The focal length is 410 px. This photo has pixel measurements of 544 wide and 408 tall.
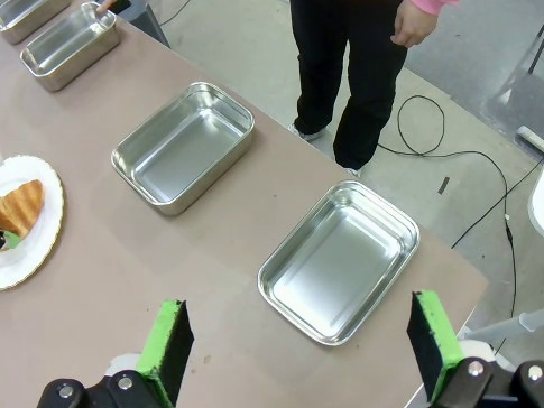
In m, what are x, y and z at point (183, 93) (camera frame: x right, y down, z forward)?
(-0.130, -0.161, 0.569)

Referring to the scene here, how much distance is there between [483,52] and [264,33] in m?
1.199

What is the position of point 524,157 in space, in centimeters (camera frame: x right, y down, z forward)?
(115.2, -20.7, 159.0)

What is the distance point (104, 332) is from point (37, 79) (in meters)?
0.468

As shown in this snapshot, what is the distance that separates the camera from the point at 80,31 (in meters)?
0.713

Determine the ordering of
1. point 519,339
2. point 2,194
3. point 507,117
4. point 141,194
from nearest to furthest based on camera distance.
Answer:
point 141,194
point 2,194
point 519,339
point 507,117

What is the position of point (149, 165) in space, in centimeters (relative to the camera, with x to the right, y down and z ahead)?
(-18.1, -5.7, 57.8)

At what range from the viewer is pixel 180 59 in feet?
2.193

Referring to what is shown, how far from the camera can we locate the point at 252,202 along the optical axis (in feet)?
1.800

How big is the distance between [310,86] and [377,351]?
103.7cm

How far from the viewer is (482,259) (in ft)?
4.602

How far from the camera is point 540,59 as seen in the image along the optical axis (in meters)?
1.860

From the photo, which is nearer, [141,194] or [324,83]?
[141,194]

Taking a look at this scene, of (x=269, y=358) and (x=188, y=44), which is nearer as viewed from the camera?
(x=269, y=358)

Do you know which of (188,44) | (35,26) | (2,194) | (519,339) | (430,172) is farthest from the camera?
(188,44)

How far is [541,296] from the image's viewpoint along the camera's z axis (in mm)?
1316

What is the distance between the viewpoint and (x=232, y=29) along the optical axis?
1988 mm

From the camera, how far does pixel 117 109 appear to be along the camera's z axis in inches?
24.78

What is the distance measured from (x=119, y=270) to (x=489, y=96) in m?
1.875

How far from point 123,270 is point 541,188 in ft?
2.086

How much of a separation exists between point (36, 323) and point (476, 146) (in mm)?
1731

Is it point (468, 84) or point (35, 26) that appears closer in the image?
point (35, 26)

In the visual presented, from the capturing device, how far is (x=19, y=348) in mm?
462
